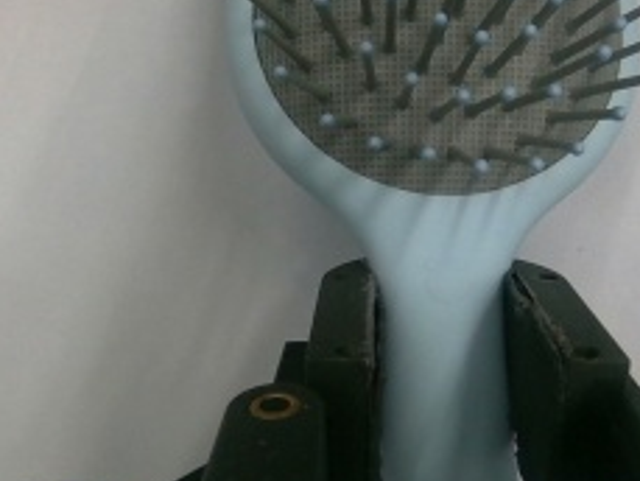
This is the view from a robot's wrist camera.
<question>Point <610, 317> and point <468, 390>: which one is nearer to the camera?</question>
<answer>point <468, 390></answer>
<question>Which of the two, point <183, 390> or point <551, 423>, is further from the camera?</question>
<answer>point <183, 390></answer>
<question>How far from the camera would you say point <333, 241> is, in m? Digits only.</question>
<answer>0.14</answer>
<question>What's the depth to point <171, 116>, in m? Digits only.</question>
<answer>0.15</answer>
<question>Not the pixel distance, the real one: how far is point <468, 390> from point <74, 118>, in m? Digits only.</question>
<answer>0.11</answer>
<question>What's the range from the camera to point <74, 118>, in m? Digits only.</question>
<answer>0.15</answer>
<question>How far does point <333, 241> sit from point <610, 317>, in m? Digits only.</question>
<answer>0.06</answer>
